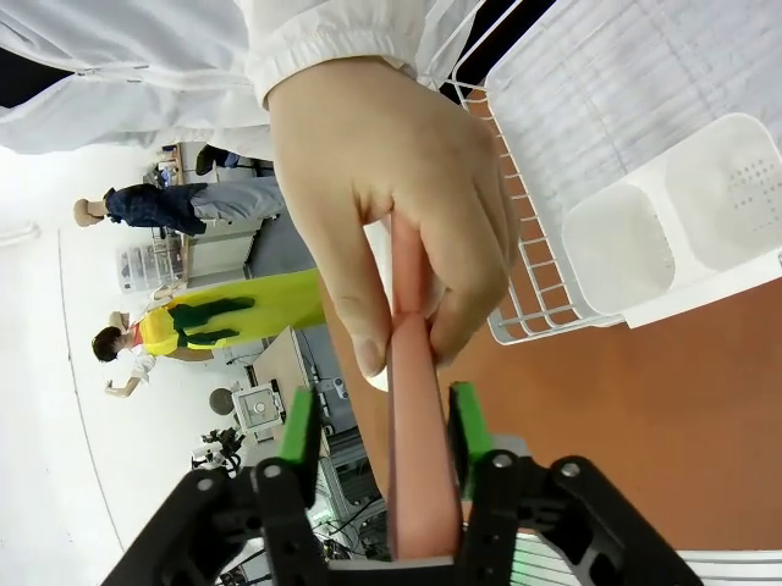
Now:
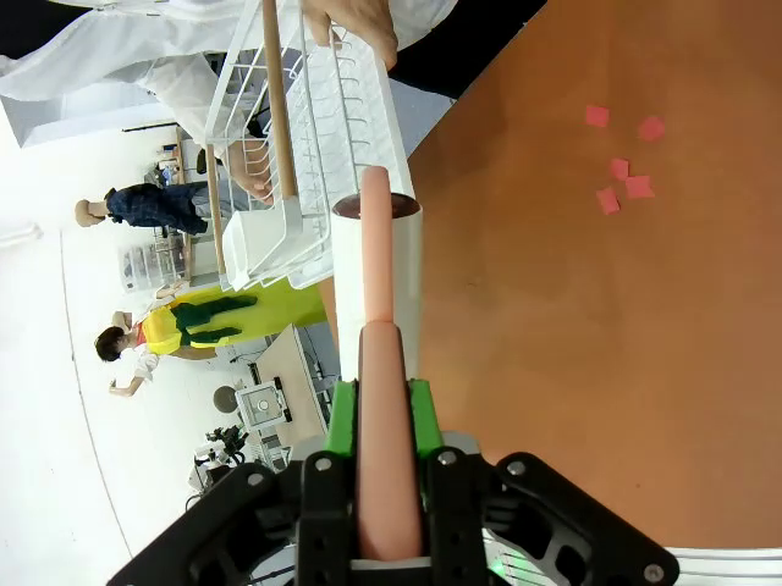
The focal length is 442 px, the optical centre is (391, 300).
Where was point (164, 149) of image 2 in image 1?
[163, 150]
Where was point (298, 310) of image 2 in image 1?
[296, 313]
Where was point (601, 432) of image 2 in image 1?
[602, 435]
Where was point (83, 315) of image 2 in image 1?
[80, 315]
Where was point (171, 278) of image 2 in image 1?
[169, 280]
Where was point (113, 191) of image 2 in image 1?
[112, 190]
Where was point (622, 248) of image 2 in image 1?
hidden
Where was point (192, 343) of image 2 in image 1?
[189, 344]
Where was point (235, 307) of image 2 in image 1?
[233, 308]
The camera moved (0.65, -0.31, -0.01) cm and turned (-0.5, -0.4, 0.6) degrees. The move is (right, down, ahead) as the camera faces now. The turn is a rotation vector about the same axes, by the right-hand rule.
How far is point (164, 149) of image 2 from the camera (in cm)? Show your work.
Same point in image 1: (163, 150)
Lens distortion: too large to triangulate
Depth ≈ 423.8 cm
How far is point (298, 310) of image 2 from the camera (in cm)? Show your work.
Same point in image 1: (296, 313)
Lens distortion: small
With the camera's turn undone = (296, 313) rotated by (0.5, 0.4, -0.6) degrees = (299, 310)
Disparity in x = 299 − 298 = 1 px, too small to triangulate
Depth ≈ 312.1 cm
